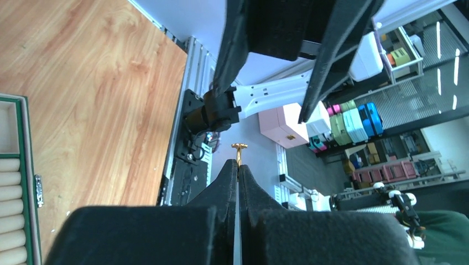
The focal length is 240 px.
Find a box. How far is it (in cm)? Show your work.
Pixel: (280, 128)
Opposite edges: (261, 133), (298, 124)
Size in the image = sqrt((298 - 261)^2 + (133 - 124)^2) = 38 px
True size: about 15.0 cm
Depth = focal length * true size / size in the image = 240 * 15.0 / 38 = 94.7 cm
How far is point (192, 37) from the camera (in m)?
0.740
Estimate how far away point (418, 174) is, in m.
4.177
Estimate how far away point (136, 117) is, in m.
0.474
